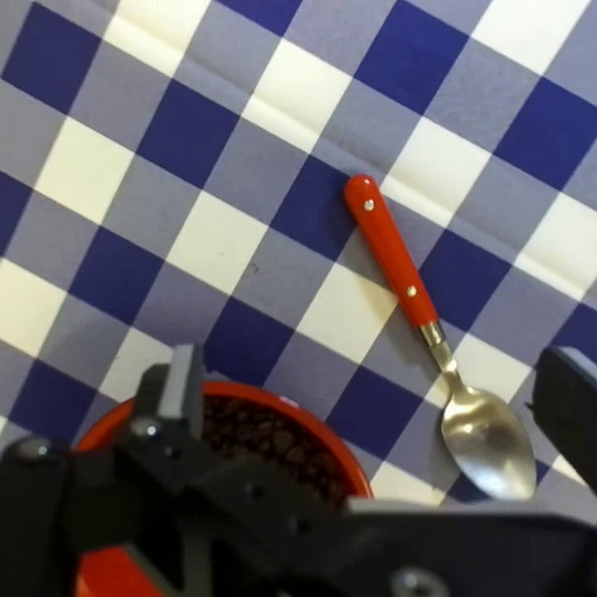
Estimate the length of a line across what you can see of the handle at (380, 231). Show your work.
True size ≈ 8.9 cm
Opposite edges: (353, 176), (426, 324)
Size in the image = sqrt((426 - 353)^2 + (324 - 176)^2) = 165 px
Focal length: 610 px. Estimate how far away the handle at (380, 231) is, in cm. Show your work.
Depth = focal length * true size / size in the image = 610 * 8.9 / 165 = 32.9 cm
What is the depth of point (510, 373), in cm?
33.9
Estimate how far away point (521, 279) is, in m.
0.330
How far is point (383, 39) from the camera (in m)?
0.314
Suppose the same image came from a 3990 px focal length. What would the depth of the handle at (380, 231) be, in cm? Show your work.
Depth = focal length * true size / size in the image = 3990 * 8.9 / 165 = 215.2 cm
